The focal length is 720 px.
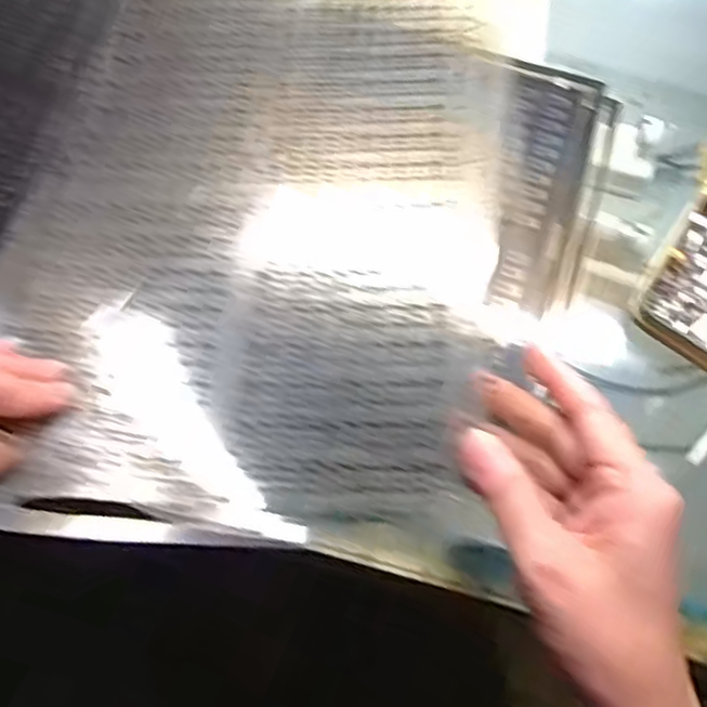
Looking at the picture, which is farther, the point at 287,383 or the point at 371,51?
the point at 371,51

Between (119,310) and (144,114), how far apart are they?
123 millimetres

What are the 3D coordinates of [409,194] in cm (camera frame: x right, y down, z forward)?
(3.0, -8.6, 37.9)

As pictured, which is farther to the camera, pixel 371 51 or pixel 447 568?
pixel 371 51

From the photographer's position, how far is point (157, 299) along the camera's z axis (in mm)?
371

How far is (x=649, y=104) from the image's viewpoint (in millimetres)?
630

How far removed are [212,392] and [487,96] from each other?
0.713 ft

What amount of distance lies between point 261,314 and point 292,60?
162 mm

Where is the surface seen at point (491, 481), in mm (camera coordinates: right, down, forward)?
(56, 50, 304)

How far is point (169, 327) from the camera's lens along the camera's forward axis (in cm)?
36.6

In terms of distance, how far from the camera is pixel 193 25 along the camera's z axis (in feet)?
1.408

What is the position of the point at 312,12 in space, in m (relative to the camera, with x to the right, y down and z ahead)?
(-0.026, -0.211, 0.424)

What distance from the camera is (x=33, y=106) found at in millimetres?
418

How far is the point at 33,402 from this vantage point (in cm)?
32.5

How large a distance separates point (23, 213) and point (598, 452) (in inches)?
12.31

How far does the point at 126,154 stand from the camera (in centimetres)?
40.5

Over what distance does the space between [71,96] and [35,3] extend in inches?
3.26

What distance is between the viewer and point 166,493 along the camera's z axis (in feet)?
1.098

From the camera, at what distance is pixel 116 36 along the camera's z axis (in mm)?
432

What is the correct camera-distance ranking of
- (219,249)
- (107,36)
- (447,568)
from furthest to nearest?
(107,36) → (219,249) → (447,568)

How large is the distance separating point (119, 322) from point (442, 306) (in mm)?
158

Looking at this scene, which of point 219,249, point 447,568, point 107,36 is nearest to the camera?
point 447,568

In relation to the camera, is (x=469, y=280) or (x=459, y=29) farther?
(x=459, y=29)
